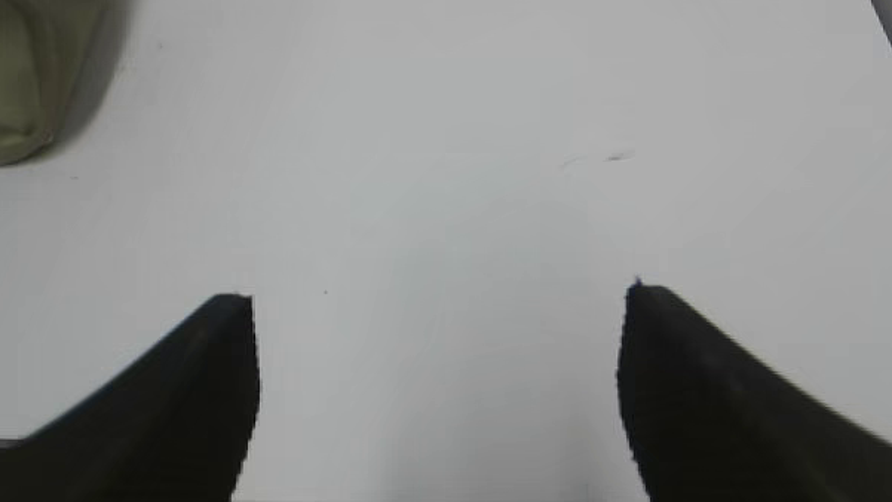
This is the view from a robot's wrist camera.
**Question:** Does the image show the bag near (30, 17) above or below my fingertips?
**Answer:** above

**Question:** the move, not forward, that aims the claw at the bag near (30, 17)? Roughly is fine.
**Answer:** left 195 mm; up 5 mm

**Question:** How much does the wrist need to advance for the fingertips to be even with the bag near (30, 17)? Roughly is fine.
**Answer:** about 268 mm

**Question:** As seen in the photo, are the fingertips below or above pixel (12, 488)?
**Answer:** above

